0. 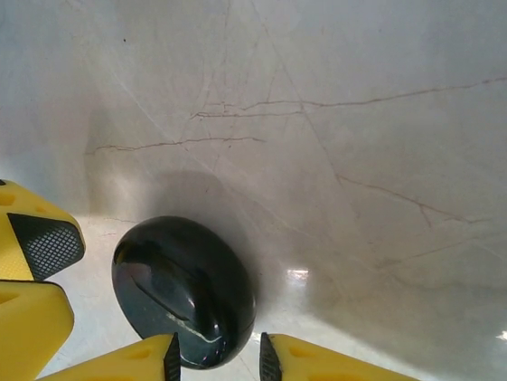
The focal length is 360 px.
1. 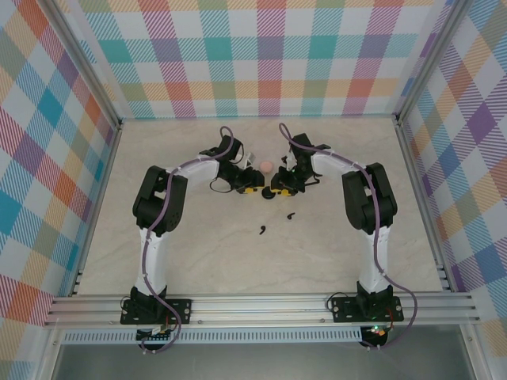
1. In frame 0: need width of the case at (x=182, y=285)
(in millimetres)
Approximately 46 mm.
